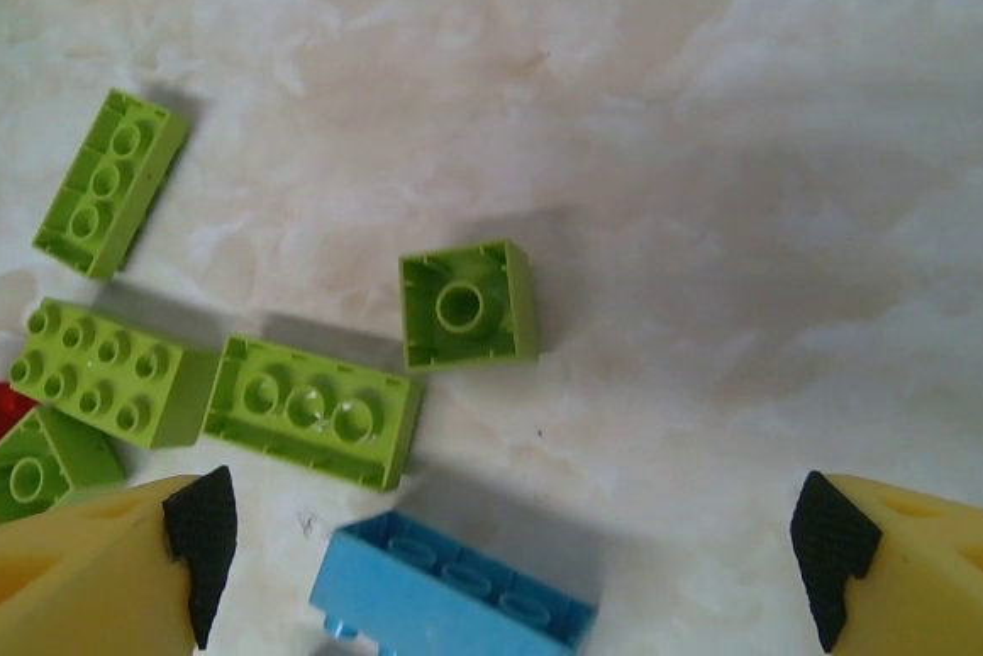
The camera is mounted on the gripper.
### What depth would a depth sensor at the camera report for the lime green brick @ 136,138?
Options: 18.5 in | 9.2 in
9.2 in

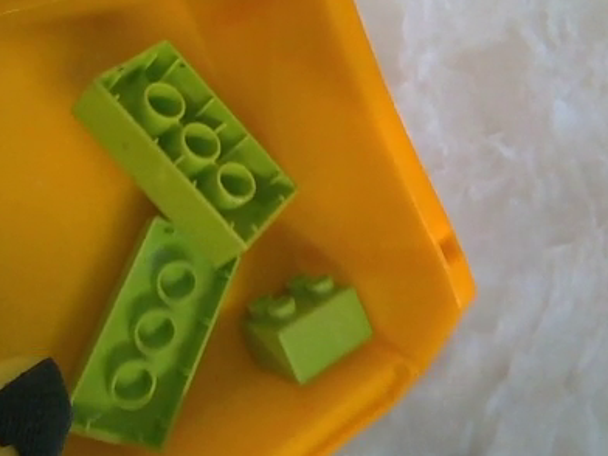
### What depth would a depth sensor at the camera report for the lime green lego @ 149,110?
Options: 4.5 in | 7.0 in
7.0 in

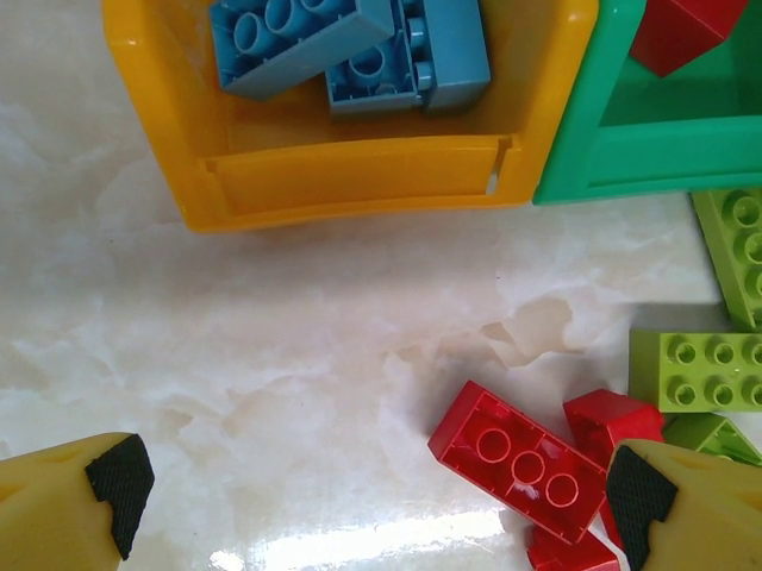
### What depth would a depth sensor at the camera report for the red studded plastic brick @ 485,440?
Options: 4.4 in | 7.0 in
7.0 in

